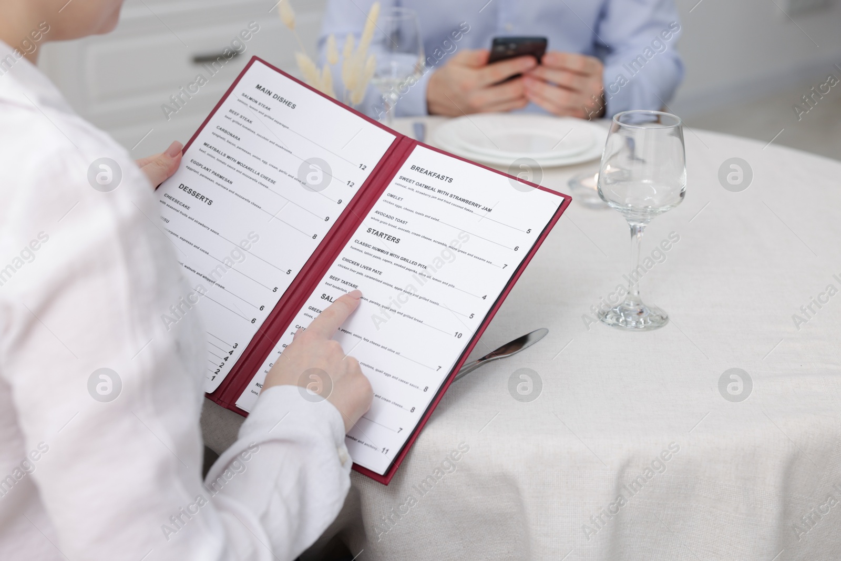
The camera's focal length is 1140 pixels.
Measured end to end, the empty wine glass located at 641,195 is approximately 0.2 m.
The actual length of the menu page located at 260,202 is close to 0.3 m.
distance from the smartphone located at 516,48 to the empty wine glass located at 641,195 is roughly 0.7 m
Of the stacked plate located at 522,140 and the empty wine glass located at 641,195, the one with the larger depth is the stacked plate.
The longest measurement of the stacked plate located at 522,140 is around 0.2 m.
